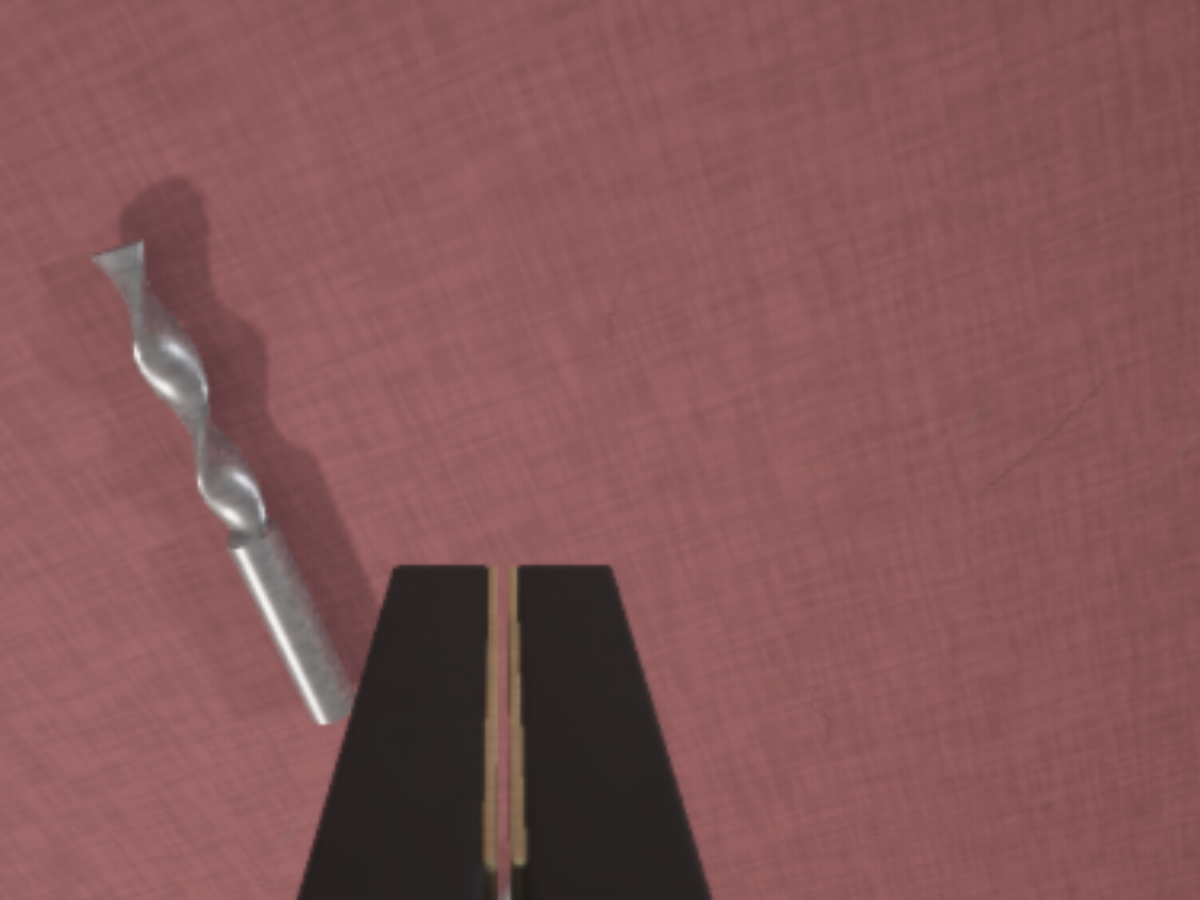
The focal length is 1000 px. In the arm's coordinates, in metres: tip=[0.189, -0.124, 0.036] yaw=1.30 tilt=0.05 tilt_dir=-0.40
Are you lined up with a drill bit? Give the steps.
Drill bit: pixel (231, 493)
Spot straight below the gripper: (504, 400)
Offset right in the image ≈ -0.042 m
Offset up in the image ≈ -0.014 m
Image right, in the arm's axes = (cos(yaw), sin(yaw)) = (cos(1.30), sin(1.30)) = (0.267, 0.964)
Image up, in the arm's axes = (-sin(yaw), cos(yaw)) = (-0.964, 0.267)
Move = offset right · image right + offset up · image up = -0.042 · (0.267, 0.964) + (-0.014) · (-0.964, 0.267) = (0.002, -0.044) m
Target = tip + move = (0.189, -0.124) + (0.002, -0.044) = (0.191, -0.168) m
Distance to move = √(0.002² + (-0.044)²) = 0.044 m
Lined up (within 0.02 m)? 0.044 ≥ 0.02, so no
